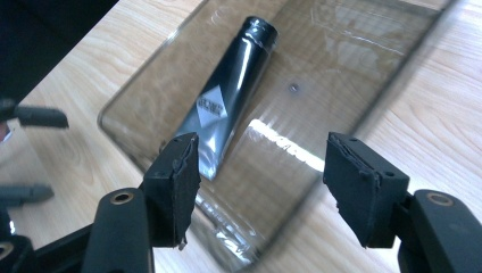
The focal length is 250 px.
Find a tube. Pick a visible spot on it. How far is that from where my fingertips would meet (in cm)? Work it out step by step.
Where the fingertips would meet: pixel (260, 150), depth ≈ 11.2 cm
Tube: pixel (227, 97), depth ≈ 21.8 cm
Forward = object depth - fingertip depth = 21.8 - 11.2 = 10.6 cm
Right of the fingertips ≈ -2.0 cm
Down from the fingertips ≈ -4.1 cm
Distance = sqrt(forward^2 + right^2 + down^2) = sqrt(10.6^2 + (-2.0)^2 + (-4.1)^2) = 11.5 cm
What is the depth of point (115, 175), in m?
0.26
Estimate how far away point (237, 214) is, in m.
0.20
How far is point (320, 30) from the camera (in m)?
0.24
